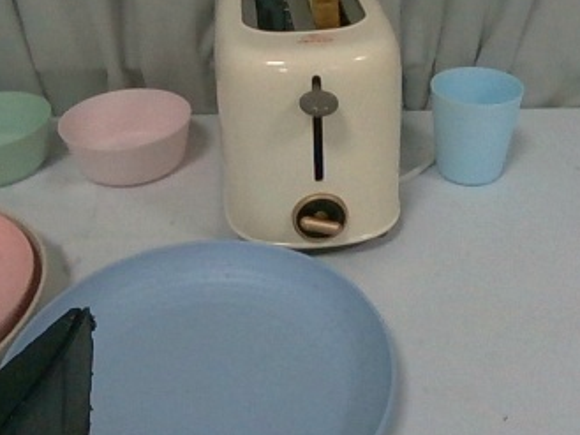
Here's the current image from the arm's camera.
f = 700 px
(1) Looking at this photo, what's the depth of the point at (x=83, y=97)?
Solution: About 71.2 centimeters from the camera.
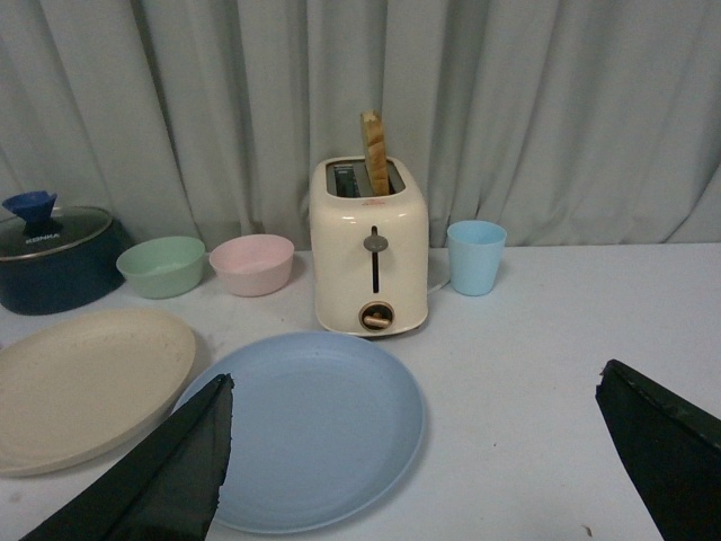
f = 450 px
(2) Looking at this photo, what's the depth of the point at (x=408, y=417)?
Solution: About 40.7 centimeters from the camera.
